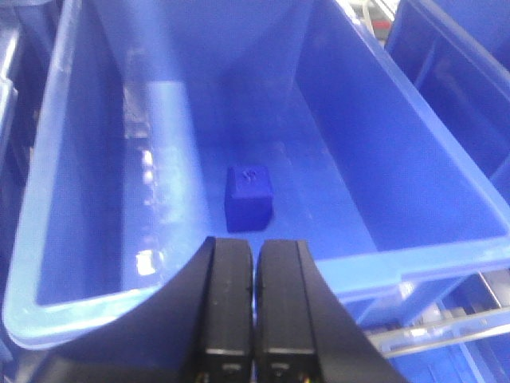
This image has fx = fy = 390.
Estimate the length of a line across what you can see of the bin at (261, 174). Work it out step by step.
Actual span ≈ 34.4 cm
Edges: (29, 174), (482, 174)
Span in the image = 482 - 29 = 453 px
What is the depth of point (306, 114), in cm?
61.3
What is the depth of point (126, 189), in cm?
47.9
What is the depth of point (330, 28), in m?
0.53
